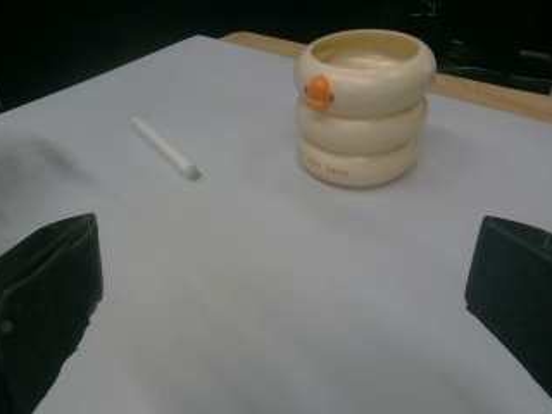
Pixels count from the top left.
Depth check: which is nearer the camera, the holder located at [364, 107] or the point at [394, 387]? The point at [394, 387]
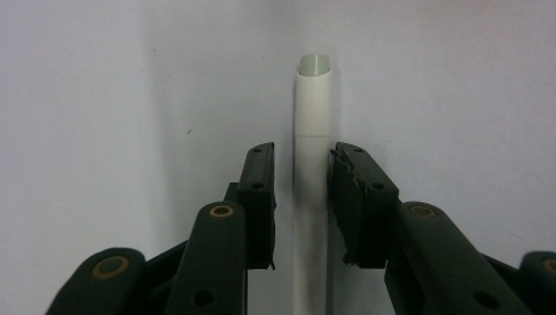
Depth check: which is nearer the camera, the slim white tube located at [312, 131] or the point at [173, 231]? The slim white tube located at [312, 131]
